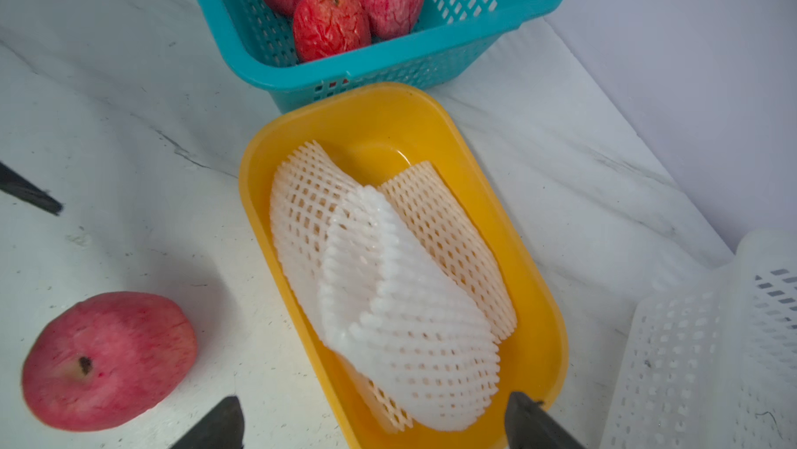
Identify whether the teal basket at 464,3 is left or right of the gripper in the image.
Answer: right
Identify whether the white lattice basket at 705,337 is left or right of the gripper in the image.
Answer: right
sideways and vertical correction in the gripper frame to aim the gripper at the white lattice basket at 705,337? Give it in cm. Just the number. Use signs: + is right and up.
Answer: 23.5, -6.2
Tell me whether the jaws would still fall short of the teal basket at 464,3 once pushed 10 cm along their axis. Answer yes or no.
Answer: yes
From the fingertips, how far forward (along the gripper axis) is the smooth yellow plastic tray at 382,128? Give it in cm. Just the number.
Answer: 21.4
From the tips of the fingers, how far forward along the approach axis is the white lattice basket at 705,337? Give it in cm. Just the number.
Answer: 9.8
